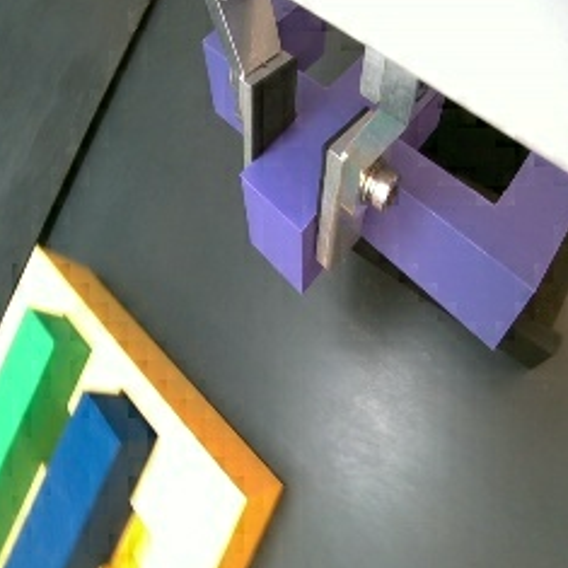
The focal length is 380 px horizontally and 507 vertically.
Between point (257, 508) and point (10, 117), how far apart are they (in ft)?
1.142

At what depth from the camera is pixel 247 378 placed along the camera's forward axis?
0.260 m

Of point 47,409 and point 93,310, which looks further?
point 93,310

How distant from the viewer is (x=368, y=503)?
21.6 cm

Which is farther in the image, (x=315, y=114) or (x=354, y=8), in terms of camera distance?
(x=315, y=114)

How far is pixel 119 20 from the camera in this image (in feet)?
1.194

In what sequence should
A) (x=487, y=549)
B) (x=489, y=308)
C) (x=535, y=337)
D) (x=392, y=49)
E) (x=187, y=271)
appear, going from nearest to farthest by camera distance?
(x=392, y=49) < (x=489, y=308) < (x=535, y=337) < (x=487, y=549) < (x=187, y=271)

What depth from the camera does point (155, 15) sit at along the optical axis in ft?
1.232

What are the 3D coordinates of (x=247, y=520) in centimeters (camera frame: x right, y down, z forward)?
(-2.0, 9.6, 20.2)

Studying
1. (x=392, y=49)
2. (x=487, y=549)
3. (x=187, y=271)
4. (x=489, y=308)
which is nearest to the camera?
(x=392, y=49)

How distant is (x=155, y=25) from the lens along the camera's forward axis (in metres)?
0.372

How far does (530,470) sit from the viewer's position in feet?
0.627

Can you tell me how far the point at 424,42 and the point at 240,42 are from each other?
82 millimetres

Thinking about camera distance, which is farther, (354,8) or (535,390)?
(535,390)

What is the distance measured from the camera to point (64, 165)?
0.364 m

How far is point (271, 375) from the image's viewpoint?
25.4 cm

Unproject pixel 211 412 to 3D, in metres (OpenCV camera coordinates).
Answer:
(-0.049, 0.064, 0.252)

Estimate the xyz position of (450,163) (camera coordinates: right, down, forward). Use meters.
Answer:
(0.097, -0.053, 0.221)

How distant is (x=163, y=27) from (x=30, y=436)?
0.974 feet

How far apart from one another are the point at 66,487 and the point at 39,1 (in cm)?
32.9

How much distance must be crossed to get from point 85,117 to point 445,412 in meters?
0.369

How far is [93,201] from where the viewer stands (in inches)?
14.12

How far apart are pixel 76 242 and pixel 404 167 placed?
323 mm
